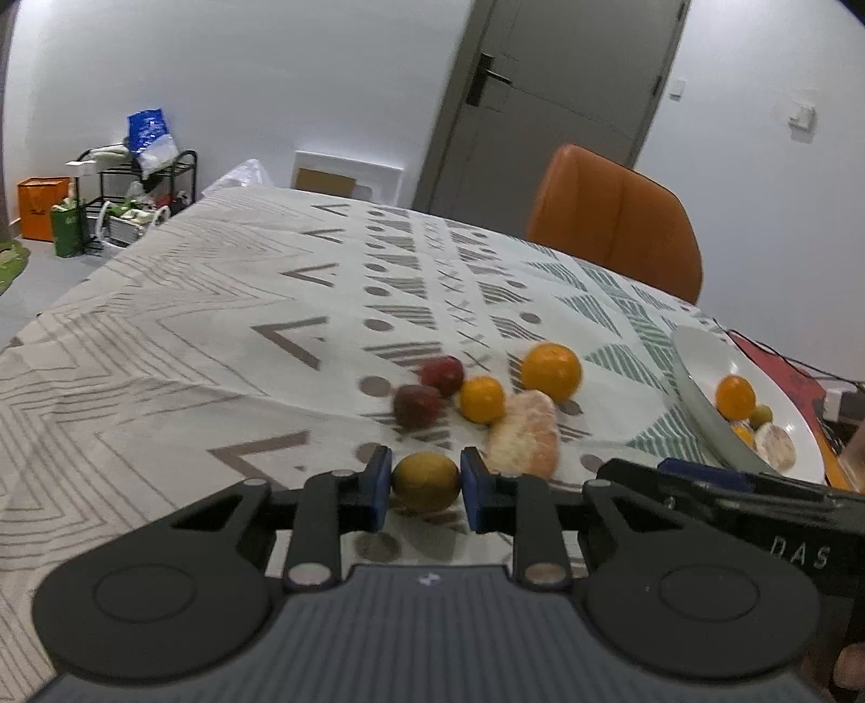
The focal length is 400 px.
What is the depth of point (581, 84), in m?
1.263
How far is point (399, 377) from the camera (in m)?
0.219
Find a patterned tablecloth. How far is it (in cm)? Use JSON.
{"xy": [162, 336], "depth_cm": 18.9}
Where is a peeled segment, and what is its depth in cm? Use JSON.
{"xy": [525, 433], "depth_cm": 19.4}
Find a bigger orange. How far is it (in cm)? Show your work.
Position in the image: (550, 372)
Opposite edges: (523, 358), (579, 384)
Size in the image = √((579 - 523)² + (384 - 358)²) = 62 px
Physical size ≈ 3.8 cm
Distance = focal length · physical size / size in the image = 400 · 3.8 / 62 = 24.5 cm
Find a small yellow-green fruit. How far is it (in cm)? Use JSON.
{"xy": [426, 482], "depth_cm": 13.0}
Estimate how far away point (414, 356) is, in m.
0.232
